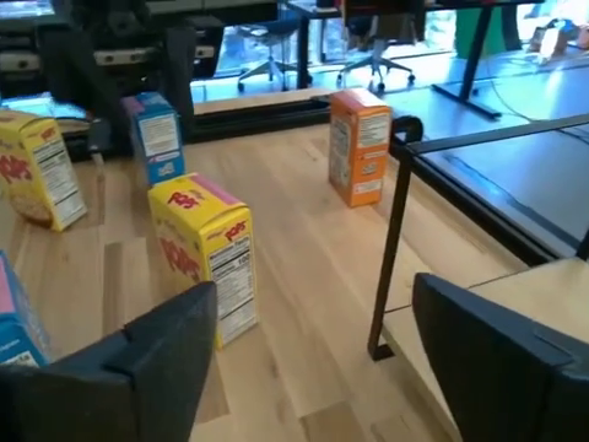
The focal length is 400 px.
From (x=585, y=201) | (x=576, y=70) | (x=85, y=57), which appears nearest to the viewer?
(x=85, y=57)

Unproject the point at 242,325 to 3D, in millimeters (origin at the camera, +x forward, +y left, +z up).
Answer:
(333, 44, -88)

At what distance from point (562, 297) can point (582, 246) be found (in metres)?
0.061

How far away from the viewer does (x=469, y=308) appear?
0.268 feet

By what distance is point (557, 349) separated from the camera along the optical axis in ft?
0.217

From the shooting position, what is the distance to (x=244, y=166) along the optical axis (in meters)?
0.576

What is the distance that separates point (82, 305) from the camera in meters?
0.359

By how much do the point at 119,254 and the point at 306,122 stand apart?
40.3cm

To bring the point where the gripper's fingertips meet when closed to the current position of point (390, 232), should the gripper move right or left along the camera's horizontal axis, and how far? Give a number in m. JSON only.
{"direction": "right", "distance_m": 0.053}

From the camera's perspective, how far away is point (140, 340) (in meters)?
0.066

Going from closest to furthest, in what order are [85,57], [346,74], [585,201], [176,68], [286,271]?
[85,57], [176,68], [286,271], [585,201], [346,74]

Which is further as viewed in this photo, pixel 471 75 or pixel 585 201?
pixel 471 75

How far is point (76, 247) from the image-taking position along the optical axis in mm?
424

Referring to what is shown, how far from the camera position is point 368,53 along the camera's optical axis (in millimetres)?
3530

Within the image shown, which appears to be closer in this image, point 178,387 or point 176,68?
point 178,387

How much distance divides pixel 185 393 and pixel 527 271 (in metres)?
0.339

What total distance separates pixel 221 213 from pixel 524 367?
0.222 m

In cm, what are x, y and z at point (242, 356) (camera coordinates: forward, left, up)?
(32.0, 4.2, -10.9)

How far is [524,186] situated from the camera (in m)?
2.246

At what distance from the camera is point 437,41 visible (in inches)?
143.41

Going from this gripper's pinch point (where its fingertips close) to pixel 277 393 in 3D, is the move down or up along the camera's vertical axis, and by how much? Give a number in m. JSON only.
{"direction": "down", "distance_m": 0.109}

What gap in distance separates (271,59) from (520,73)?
7.899ft

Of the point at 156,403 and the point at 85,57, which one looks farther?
the point at 85,57

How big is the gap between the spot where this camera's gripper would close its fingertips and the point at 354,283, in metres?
0.288

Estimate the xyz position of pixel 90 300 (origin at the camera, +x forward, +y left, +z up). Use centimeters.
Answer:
(36.3, 19.1, -7.4)

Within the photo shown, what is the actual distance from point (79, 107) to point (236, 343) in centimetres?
22.8

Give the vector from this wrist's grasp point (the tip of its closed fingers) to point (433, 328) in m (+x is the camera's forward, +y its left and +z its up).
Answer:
(-0.016, -0.025, -0.006)
